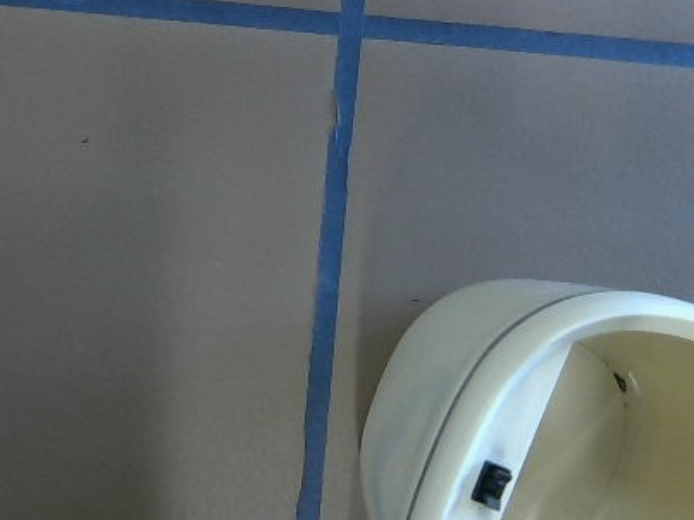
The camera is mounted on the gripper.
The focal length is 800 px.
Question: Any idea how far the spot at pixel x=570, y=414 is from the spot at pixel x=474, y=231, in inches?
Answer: The distance is about 3.5 in.

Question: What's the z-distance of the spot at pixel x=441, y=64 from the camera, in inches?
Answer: Its depth is about 13.8 in.

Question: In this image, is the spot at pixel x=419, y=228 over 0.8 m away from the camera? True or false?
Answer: false

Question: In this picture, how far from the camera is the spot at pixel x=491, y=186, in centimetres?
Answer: Maybe 35.7 cm.

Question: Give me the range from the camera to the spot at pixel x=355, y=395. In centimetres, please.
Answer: About 35.5 cm from the camera.

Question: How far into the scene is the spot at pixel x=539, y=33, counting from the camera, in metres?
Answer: Roughly 0.356 m from the viewpoint.

